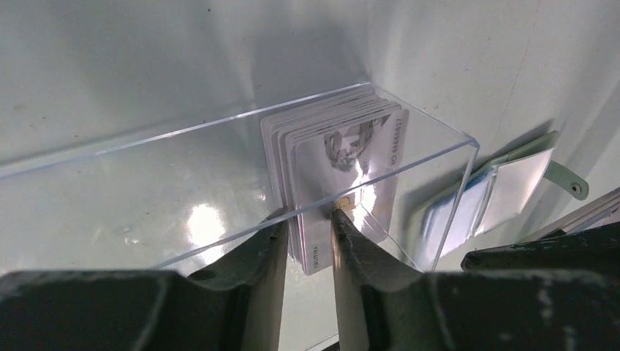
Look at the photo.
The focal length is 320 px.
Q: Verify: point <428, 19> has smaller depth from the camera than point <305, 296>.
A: yes
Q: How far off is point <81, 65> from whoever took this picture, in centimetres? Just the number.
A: 9.7
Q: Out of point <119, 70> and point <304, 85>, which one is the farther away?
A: point <304, 85>
